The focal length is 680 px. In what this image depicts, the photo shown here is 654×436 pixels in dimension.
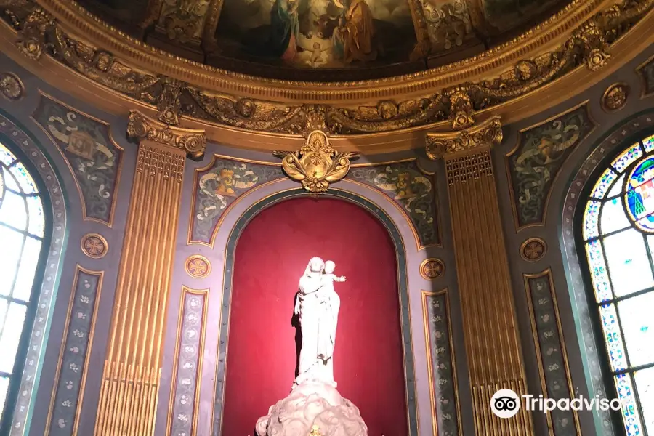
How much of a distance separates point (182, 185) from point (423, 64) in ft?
14.1

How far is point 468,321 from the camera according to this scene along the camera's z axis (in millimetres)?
8695

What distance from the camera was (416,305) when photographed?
29.8 feet

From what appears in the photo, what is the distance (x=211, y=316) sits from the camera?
348 inches

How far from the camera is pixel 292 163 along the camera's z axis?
1041 cm

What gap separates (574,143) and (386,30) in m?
3.72

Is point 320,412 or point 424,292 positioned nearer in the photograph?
point 320,412

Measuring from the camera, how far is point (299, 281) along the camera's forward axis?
9.11 meters

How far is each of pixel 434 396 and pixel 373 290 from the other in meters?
1.77

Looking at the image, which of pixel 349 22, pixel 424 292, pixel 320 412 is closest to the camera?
pixel 320 412

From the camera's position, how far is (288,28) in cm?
1105

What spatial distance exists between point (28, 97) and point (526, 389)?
7.14m

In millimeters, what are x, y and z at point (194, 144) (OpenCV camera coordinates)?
(-1928, -1072, 9883)

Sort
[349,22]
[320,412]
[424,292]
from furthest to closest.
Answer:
[349,22] > [424,292] > [320,412]

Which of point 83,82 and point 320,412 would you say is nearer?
point 320,412

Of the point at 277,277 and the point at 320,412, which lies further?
the point at 277,277

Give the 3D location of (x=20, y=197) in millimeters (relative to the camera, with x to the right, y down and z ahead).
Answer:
(-3759, -254, 8344)

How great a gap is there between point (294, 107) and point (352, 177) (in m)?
1.46

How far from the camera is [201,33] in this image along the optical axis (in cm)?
1072

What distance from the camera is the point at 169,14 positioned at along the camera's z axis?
34.4 ft

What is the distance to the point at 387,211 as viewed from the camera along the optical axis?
32.9ft

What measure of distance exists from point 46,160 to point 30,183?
0.35 m

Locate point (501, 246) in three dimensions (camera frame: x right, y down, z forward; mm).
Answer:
(2306, 379, 8969)
